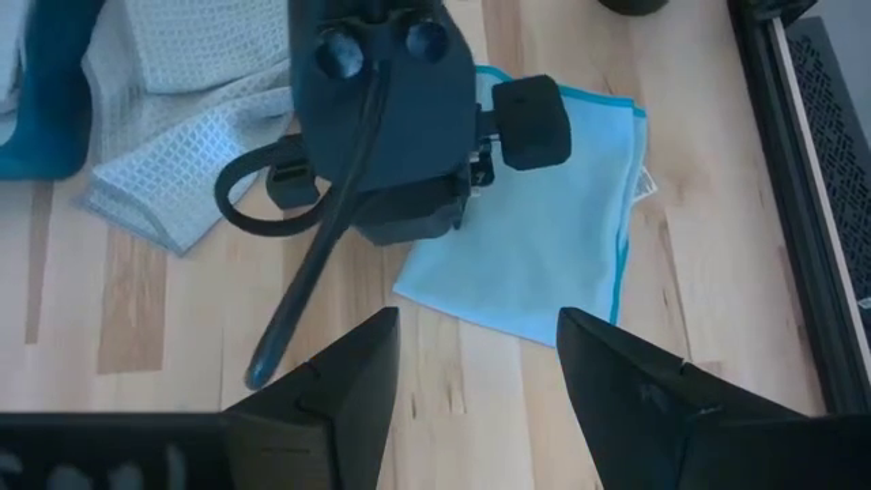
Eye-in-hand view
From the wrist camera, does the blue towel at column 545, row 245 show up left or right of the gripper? Right
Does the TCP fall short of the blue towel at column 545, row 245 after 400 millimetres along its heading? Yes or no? No
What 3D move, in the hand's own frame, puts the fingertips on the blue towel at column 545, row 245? Right 73 millimetres, down 62 millimetres and forward 224 millimetres
